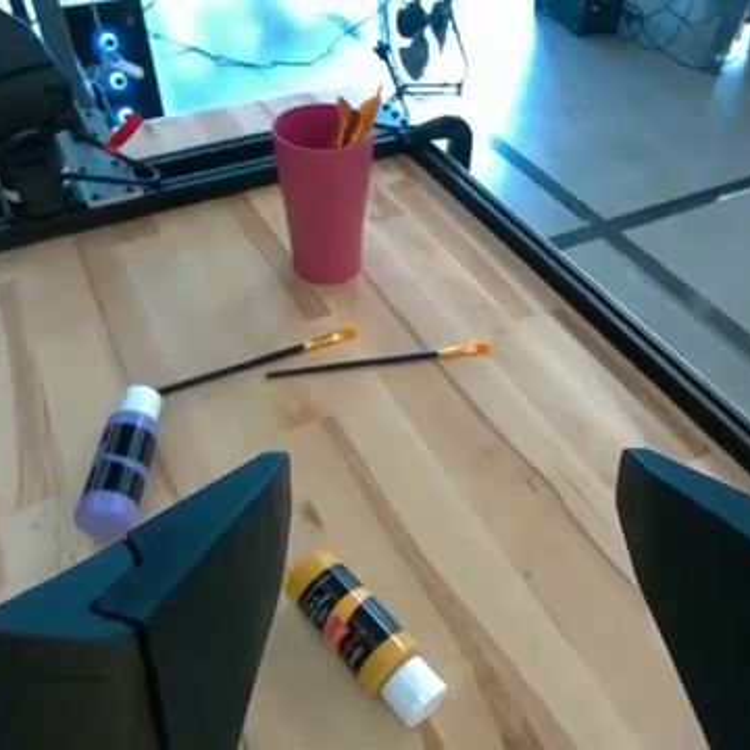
1. remaining fingertip advance to the pink cup (cm)?
41.9
2. Tell me whether the yellow ochre paint bottle is left or right of the end effector.
left
3. Should the hand be moved left or right to match up with the pink cup?
left
4. Report the yellow ochre paint bottle's offset above or below the gripper's aim line in the end effector's frame. I need it in cm. Count up as positive.
-18.8
